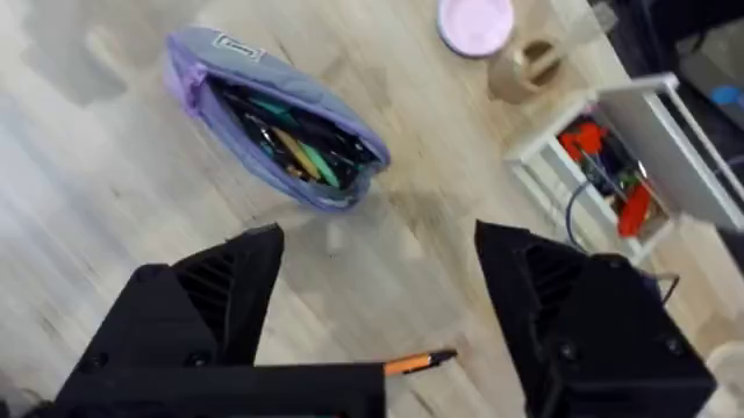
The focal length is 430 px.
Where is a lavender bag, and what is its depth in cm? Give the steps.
Location: (207, 53)
Endpoints: (170, 34), (365, 192)
Size in pixels = √((365 − 170)² + (192 − 34)²) = 251 px
Real size ≈ 21.1 cm
Depth = focal length × real size / size in pixels = 430 × 21.1 / 251 = 36.1 cm
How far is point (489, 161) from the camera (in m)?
0.47
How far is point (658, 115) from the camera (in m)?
0.38
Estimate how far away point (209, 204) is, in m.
0.42
